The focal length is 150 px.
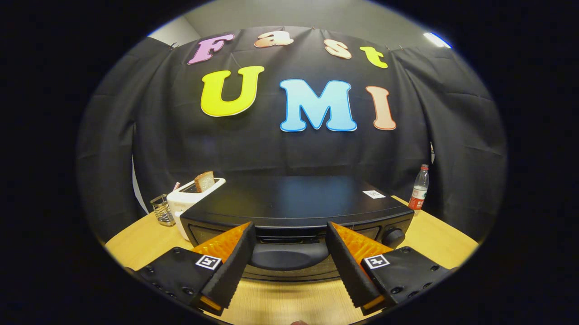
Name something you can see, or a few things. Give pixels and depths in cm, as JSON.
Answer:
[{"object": "toaster oven", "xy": [296, 207], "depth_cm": 18.3}]

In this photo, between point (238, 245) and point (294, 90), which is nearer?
point (238, 245)

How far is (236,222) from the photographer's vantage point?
0.14m

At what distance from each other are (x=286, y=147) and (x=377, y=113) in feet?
1.68

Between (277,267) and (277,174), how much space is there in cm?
50.3

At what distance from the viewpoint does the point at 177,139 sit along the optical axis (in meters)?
0.51

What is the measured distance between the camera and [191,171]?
544mm

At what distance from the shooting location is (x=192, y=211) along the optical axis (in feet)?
0.49

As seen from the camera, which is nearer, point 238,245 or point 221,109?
point 238,245

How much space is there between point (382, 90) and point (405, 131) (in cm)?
30.3

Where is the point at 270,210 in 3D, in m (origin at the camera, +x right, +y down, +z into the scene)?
(-0.030, 0.066, 0.175)

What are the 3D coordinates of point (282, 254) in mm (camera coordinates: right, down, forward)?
(-11, 95, 111)

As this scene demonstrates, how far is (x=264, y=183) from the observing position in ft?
0.95

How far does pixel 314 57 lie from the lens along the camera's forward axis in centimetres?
54.3

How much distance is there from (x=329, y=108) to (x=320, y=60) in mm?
337

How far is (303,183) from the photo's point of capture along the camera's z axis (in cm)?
28.8

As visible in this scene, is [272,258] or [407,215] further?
[407,215]

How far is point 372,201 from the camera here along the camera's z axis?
0.614ft
